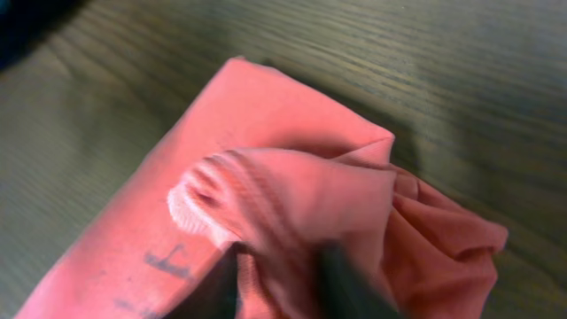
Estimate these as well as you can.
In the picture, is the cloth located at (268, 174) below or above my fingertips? In the picture, the cloth located at (268, 174) is above the fingertips.
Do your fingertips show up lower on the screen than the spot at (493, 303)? No.
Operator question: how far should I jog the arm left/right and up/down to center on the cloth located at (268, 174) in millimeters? 4 millimeters left and 24 millimeters up, roughly.
